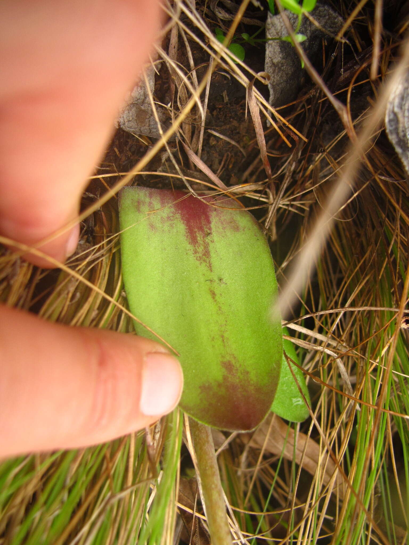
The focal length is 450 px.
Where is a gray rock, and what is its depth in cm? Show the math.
Location: (288, 55)
Opposite edges: (270, 104), (322, 5)
Apparent size = √((322 − 270)² + (104 − 5)²) = 112 px
Physical size ≈ 2.5 cm
Depth = focal length × physical size / apparent size = 450 × 2.5 / 112 = 10.0 cm
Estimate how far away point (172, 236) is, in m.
0.098
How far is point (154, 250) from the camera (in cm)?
9.6
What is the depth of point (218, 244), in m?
0.100
